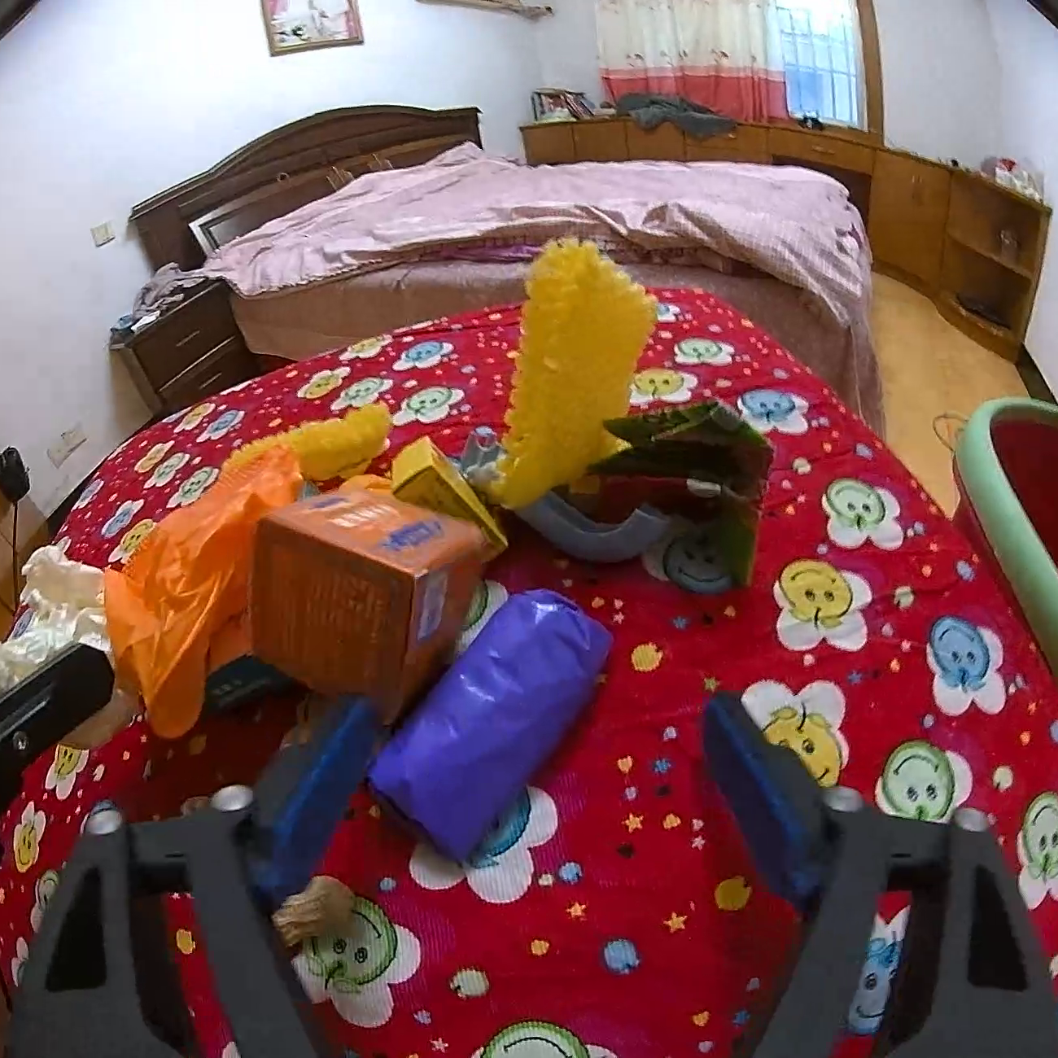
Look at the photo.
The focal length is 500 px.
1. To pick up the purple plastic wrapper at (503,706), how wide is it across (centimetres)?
3.4 centimetres
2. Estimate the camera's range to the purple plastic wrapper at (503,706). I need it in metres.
0.118 metres
